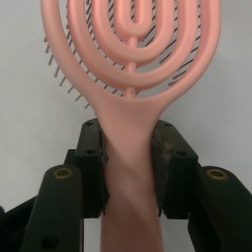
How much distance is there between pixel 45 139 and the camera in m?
0.16

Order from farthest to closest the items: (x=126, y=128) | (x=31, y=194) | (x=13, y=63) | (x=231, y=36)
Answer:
(x=231, y=36) → (x=13, y=63) → (x=31, y=194) → (x=126, y=128)

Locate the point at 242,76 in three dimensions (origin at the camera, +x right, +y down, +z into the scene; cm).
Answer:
(9.5, -4.0, 19.8)

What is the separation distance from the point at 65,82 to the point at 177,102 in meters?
0.09

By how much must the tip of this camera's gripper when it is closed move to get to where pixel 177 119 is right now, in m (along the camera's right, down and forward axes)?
(0.041, -0.012, 0.065)

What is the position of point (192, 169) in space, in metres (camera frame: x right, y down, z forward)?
(0.021, 0.014, 0.074)

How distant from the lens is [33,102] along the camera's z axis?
0.575 ft

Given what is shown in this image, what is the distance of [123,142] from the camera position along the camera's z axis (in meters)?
0.09

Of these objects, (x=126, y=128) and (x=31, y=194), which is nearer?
(x=126, y=128)

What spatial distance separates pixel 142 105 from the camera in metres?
0.09

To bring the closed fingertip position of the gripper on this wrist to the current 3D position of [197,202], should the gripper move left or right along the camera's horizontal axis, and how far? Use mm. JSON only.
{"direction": "right", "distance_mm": 24}

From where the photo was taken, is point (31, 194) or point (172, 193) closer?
point (172, 193)

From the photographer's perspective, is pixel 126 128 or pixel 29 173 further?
pixel 29 173

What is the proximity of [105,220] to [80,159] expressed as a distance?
2.7cm

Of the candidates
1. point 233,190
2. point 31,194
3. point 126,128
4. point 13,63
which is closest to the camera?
point 233,190

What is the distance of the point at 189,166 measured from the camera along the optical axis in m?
0.07

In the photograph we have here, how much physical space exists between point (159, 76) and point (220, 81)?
12.8cm

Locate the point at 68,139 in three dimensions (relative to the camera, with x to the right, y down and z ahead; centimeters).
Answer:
(-4.2, 1.0, 16.5)

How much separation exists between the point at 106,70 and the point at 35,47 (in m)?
0.15

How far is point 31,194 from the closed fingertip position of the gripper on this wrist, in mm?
79

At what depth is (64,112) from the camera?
17.3 cm

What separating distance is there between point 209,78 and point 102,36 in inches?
5.47

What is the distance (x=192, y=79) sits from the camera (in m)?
0.09

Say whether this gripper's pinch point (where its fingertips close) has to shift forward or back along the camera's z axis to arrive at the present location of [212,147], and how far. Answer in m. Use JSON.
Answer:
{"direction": "forward", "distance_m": 0.057}

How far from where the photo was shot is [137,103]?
0.09 m

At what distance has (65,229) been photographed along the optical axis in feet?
0.16

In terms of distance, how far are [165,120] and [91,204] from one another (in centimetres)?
11.3
